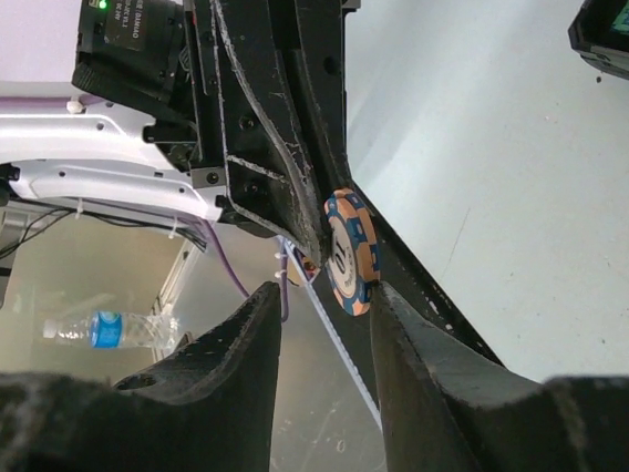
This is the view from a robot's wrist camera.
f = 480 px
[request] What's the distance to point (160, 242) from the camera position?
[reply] 1002 mm
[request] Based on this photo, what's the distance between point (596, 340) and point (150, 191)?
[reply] 407 mm
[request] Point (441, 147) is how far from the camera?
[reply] 477 mm
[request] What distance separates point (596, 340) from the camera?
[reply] 328 mm
